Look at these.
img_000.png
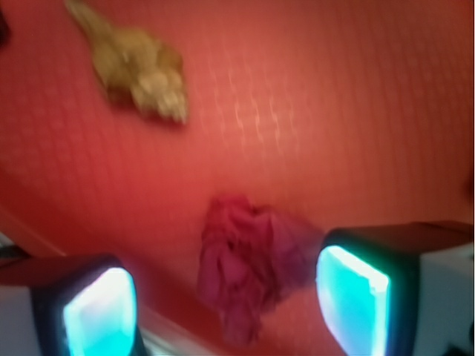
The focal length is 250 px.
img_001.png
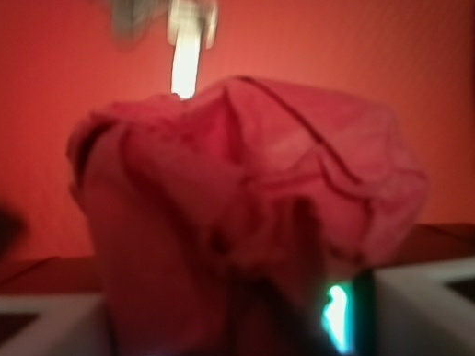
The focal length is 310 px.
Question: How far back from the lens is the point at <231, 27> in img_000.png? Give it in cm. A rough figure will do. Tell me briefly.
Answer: About 11 cm.

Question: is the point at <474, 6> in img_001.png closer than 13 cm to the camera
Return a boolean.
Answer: false

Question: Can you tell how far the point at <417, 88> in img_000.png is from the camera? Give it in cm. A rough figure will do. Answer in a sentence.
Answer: It's roughly 12 cm from the lens.

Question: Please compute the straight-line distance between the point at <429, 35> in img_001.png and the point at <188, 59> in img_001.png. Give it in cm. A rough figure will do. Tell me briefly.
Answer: Straight line: 14 cm.

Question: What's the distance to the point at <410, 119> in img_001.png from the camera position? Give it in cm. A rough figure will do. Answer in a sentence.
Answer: I'd say 17 cm.

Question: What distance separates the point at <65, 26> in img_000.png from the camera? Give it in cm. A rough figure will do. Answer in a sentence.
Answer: I'd say 11 cm.

